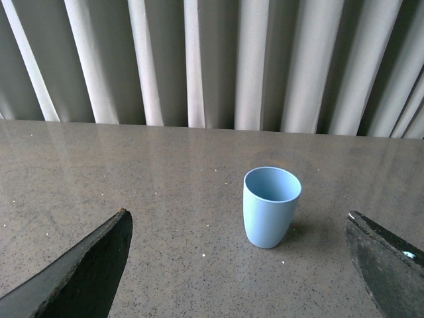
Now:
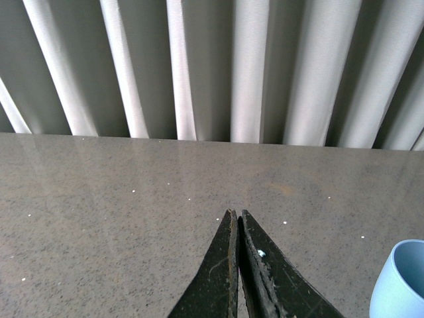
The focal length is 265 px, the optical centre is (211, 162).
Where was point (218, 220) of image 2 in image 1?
[226, 184]
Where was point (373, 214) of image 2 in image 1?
[354, 181]
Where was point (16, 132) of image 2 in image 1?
[46, 120]
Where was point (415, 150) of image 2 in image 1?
[392, 137]
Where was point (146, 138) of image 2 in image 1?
[161, 125]
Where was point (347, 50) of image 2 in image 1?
[332, 49]
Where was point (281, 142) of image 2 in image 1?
[279, 129]
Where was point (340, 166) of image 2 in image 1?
[329, 148]
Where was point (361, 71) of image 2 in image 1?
[345, 67]
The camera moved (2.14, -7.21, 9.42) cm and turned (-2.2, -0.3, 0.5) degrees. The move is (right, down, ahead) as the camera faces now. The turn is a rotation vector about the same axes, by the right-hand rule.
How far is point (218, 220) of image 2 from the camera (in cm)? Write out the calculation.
Match in image 1: (226, 184)
Lens distortion: small
Corrected for the turn = (226, 184) rotated by (2.2, 0.3, -0.5) degrees = (228, 174)
Parallax in y = 174 − 220 = -46 px
Pixels from centre = 174 − 162 = 12 px
Depth = (focal length × move down − pixels from centre × move ahead) ÷ parallax = (265 × (-7.21) − 12 × 9.42) ÷ (-46) = (-1910.65 − 113.04) ÷ (-46) = -2023.69 ÷ (-46) = 44.0 cm
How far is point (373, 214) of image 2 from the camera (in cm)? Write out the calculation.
Match in image 1: (354, 181)
Lens distortion: small
Corrected for the turn = (354, 181) rotated by (2.2, 0.3, -0.5) degrees = (356, 170)
Parallax in y = 170 − 214 = -44 px
Pixels from centre = 170 − 162 = 8 px
Depth = (focal length × move down − pixels from centre × move ahead) ÷ parallax = (265 × (-7.21) − 8 × 9.42) ÷ (-44) = (-1910.65 − 75.36) ÷ (-44) = -1986.01 ÷ (-44) = 45.1 cm
